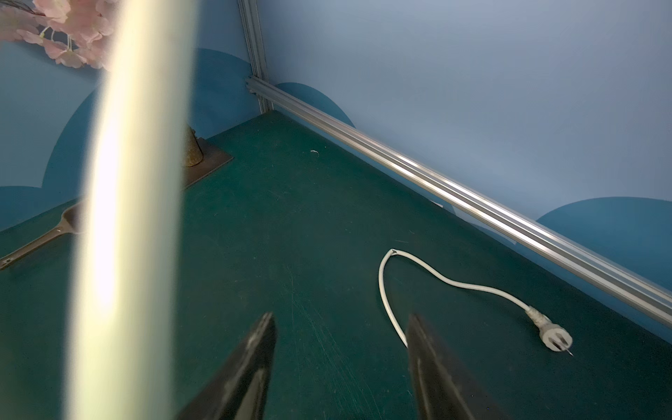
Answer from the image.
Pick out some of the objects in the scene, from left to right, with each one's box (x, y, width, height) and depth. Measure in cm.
- pink artificial flower: [75, 38, 33, 31], 37.5 cm
- white power cord: [378, 249, 195, 105], 33.8 cm

